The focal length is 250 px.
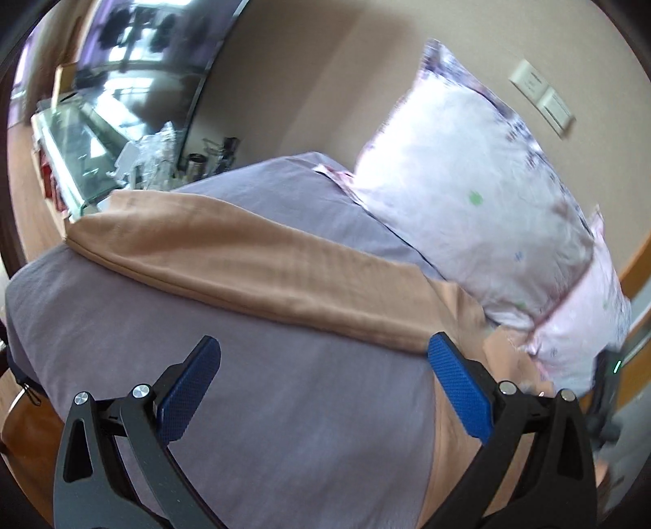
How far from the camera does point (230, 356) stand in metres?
0.143

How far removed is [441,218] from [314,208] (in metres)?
0.205

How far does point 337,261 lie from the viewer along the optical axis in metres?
0.263

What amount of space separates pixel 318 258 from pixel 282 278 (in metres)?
0.056

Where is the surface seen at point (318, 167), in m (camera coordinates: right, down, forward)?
(-0.009, -0.176, 0.426)

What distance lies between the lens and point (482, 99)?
310mm

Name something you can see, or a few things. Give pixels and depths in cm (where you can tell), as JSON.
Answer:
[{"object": "wall switch", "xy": [545, 100]}, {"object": "tan long-sleeved garment", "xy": [260, 269], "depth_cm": 20.1}, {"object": "grey-purple sheet", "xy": [252, 391], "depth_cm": 13.5}]

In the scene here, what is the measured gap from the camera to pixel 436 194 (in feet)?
1.182

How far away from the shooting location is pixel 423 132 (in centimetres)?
35.5

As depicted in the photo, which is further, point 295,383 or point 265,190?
point 265,190

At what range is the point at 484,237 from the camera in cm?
34.6

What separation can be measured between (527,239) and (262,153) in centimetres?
63.8

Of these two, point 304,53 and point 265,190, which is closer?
point 265,190

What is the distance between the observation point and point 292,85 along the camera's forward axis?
505mm

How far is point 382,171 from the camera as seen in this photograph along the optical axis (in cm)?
39.7

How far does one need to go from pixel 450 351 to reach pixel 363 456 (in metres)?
0.109

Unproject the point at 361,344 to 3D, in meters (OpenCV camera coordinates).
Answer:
(0.032, 0.068, 0.208)

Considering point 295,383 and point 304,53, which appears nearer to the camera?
point 295,383
